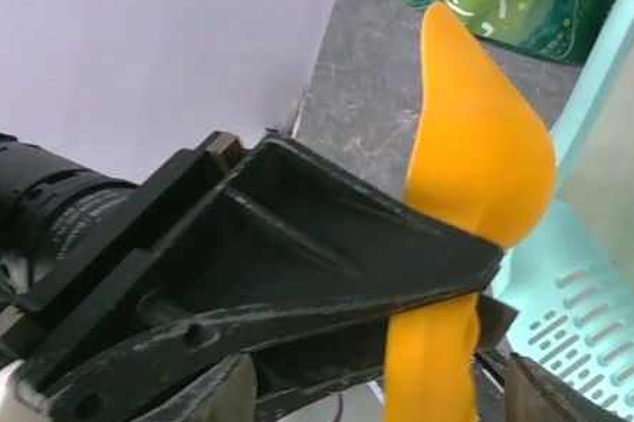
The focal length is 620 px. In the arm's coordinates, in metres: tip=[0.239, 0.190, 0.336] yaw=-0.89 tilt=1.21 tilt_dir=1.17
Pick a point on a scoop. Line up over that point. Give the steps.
Scoop: at (480, 175)
Spot straight below the gripper: (400, 367)
Offset right in the picture ≈ 0.002 m
Offset up in the picture ≈ 0.054 m
Picture right, in the arm's axes = (cos(yaw), sin(yaw)) = (cos(-0.89), sin(-0.89)) = (0.629, -0.777)
Picture up, in the arm's axes = (-sin(yaw), cos(yaw)) = (0.777, 0.629)
Move = offset right · picture right + offset up · picture up = 0.002 · (0.629, -0.777) + 0.054 · (0.777, 0.629) = (0.043, 0.032) m
Goal = tip + move = (0.239, 0.190) + (0.043, 0.032) = (0.282, 0.222) m
Length of the move = √(0.043² + 0.032²) = 0.054 m
Lined up already (within 0.02 m)? 0.054 ≥ 0.02, so no
